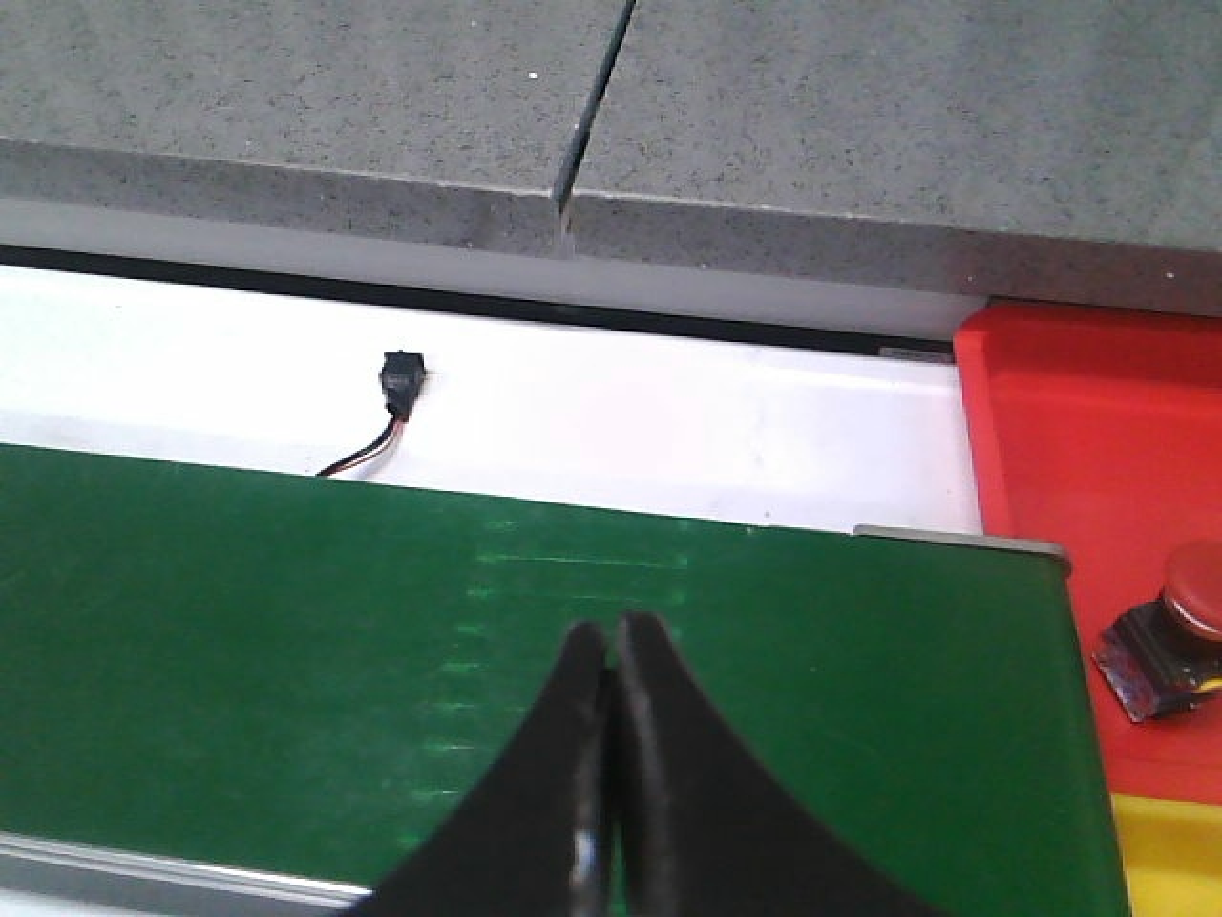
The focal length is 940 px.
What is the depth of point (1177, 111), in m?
0.510
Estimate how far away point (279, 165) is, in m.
0.480
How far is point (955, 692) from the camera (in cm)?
31.8
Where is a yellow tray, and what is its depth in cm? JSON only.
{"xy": [1169, 839], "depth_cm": 33.5}
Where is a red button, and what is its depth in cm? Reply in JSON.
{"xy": [1194, 564], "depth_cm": 34.2}
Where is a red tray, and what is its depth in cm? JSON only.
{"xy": [1093, 405], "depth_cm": 49.7}
